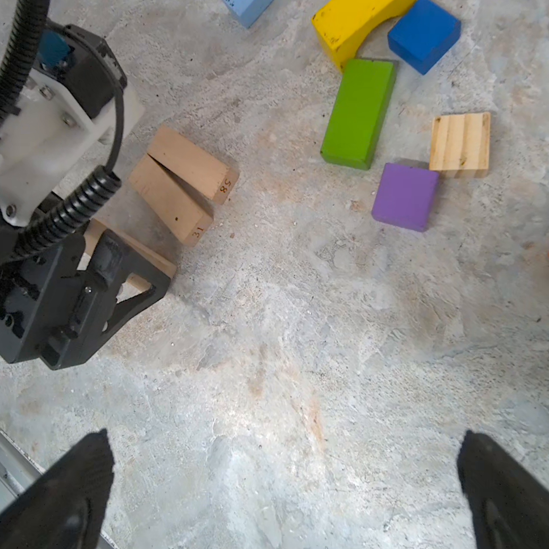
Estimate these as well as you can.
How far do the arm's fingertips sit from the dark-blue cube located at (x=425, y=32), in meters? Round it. 0.22 meters in a straight line.
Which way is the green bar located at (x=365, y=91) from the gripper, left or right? The green bar located at (x=365, y=91)? right.
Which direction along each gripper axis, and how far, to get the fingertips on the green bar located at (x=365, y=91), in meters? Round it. Move the gripper 0.05 meters to the right, 0.06 meters up and 0.18 meters forward.
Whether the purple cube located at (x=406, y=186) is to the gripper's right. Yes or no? yes
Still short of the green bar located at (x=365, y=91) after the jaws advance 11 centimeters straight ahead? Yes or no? yes
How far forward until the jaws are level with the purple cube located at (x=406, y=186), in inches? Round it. 5 inches in the pointing direction.
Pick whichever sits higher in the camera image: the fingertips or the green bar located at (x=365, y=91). In the camera image, the green bar located at (x=365, y=91) appears higher than the fingertips.
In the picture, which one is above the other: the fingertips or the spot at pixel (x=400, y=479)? In the picture, the fingertips are above the spot at pixel (x=400, y=479).
